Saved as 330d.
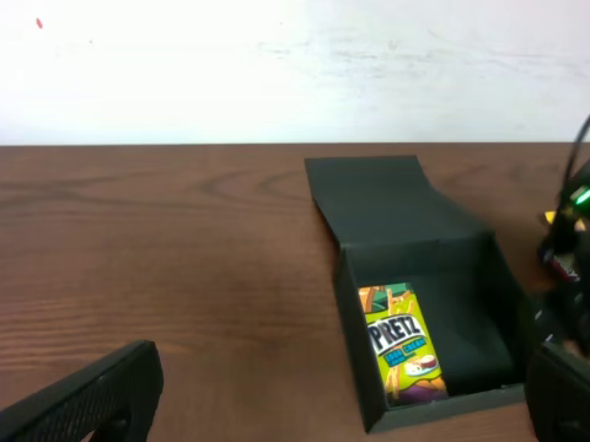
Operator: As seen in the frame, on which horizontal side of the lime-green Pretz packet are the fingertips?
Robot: left
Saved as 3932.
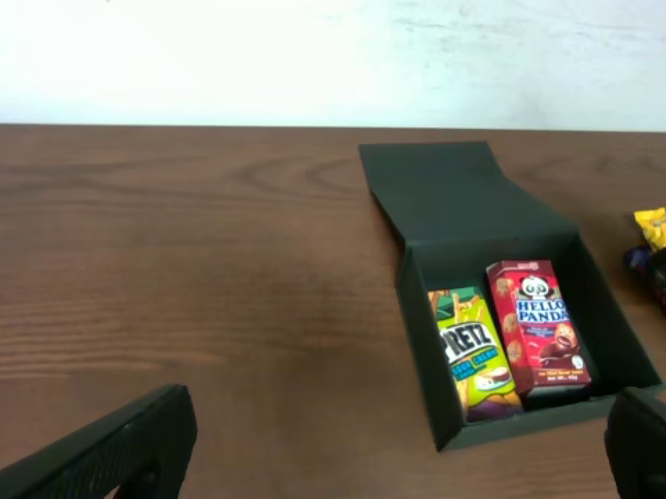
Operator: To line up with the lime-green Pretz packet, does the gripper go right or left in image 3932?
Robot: right
